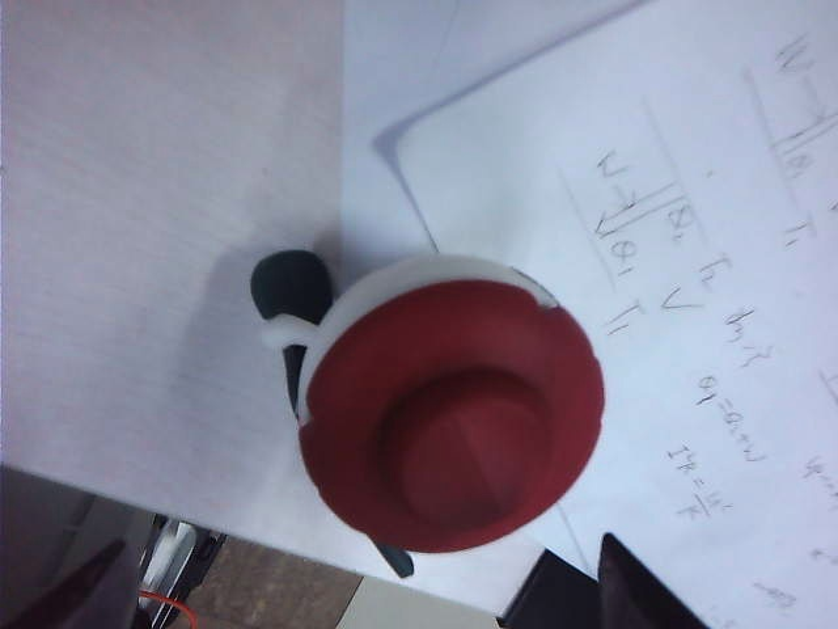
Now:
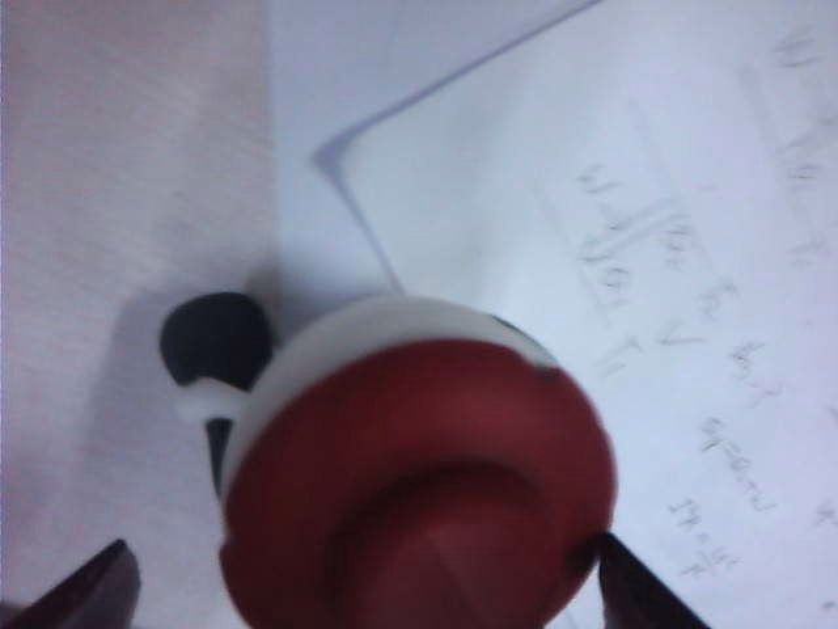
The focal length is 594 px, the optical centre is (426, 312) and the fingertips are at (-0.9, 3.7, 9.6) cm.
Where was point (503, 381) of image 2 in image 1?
[518, 311]
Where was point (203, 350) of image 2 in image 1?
[282, 293]
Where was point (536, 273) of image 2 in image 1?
[554, 242]
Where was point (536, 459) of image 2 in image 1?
[541, 372]
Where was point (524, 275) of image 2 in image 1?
[544, 243]
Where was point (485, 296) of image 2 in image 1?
[510, 259]
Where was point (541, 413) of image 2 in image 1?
[547, 338]
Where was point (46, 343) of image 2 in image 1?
[155, 288]
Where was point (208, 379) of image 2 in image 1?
[286, 315]
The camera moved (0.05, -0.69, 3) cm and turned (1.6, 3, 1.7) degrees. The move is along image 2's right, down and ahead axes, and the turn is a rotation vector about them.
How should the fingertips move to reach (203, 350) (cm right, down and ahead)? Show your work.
In image 1: (282, 293)
Lens distortion: small
With the camera's turn undone = (282, 293) rotated by (-1.6, -3, -1.7) degrees = (248, 314)
Disparity in x = 248 - 203 = 45 px
Pixels from centre = 248 - 426 = -178 px
Depth = (focal length × move right - pixels from centre × move ahead) / disparity = (594 × 0.05 - (-178) × 3) / 45 = (29.7 - (-534)) / 45 = 563.7 / 45 = 12.5 cm
Right of the camera = (x - centre x) × depth / focal length = (203 - 426) × 12.5 / 594 = -4.7 cm
Down from the camera = (y - centre y) × depth / focal length = (350 - 312) × 12.5 / 594 = 0.8 cm
From the fingertips = (right, down, depth) - fingertips = (-4.7, 0.8, 12.5) - (-0.9, 3.7, 9.6) = (-3.8, -2.9, 2.9) cm
Would closing now pinch that exact spot? no
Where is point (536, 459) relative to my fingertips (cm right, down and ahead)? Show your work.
In image 1: (541, 372)
Lens distortion: small
With the camera's turn undone = (541, 372) rotated by (-1.6, -3, -1.7) degrees = (511, 385)
Disparity in y = 385 - 459 = -74 px
Pixels from centre = 385 - 312 = 73 px
Depth = (focal length × move down - pixels from centre × move ahead) / disparity = (594 × (-0.69) - 73 × 3) / (-74) = (-409.86 - 219) / (-74) = -628.86 / (-74) = 8.5 cm
Right of the camera = (x - centre x) × depth / focal length = (536 - 426) × 8.5 / 594 = 1.6 cm
Down from the camera = (y - centre y) × depth / focal length = (459 - 312) × 8.5 / 594 = 2.1 cm
From the fingertips = (right, down, depth) - fingertips = (1.6, 2.1, 8.5) - (-0.9, 3.7, 9.6) = (2.5, -1.6, -1.1) cm
Would closing now pinch that exact spot? no
